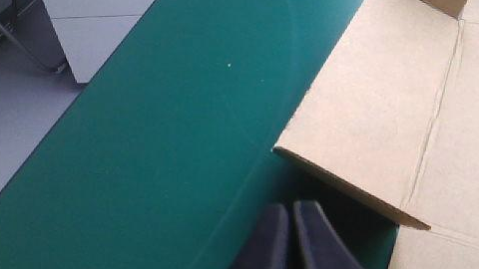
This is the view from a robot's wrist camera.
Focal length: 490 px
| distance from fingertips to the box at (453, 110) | 323 millimeters. |
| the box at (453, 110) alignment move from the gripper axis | Right: 141 millimeters, down: 73 millimeters. |
